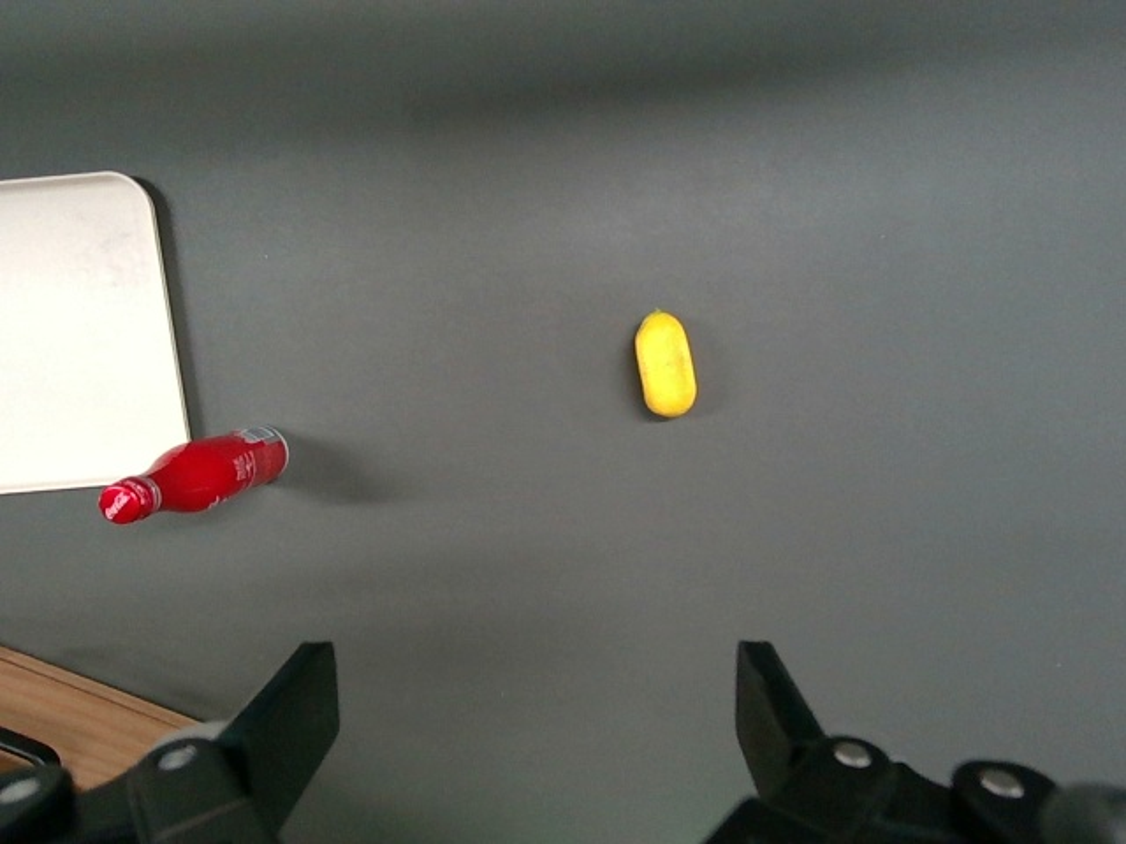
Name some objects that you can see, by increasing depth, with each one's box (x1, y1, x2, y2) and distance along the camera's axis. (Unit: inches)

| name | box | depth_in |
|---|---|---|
| red bottle | [99, 427, 289, 524] | 19.0 |
| yellow mango | [635, 309, 697, 418] | 21.8 |
| white tray | [0, 172, 188, 494] | 23.5 |

